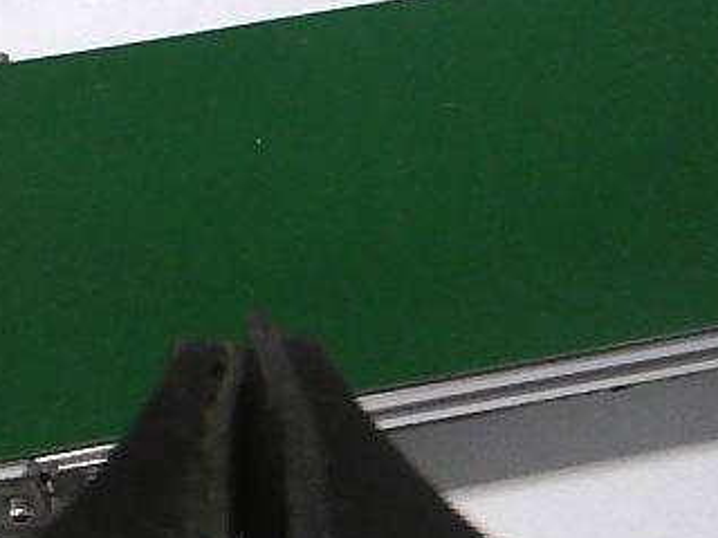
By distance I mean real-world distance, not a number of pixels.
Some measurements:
How far off is the point at <238, 36> from the point at <120, 422>? ~14.9 cm
Assess if the point at <25, 319> is at a larger distance from the camera than the point at <238, 36>. True or false? False
What distance separates the point at <402, 263> from the camera? ~32.7 cm
Camera distance of the point at <494, 375>? ~31.0 cm
how far the point at <402, 263> from the point at <384, 451> ~23.6 cm
What depth would a depth sensor at the camera report for the point at <86, 530>? ~7.9 cm
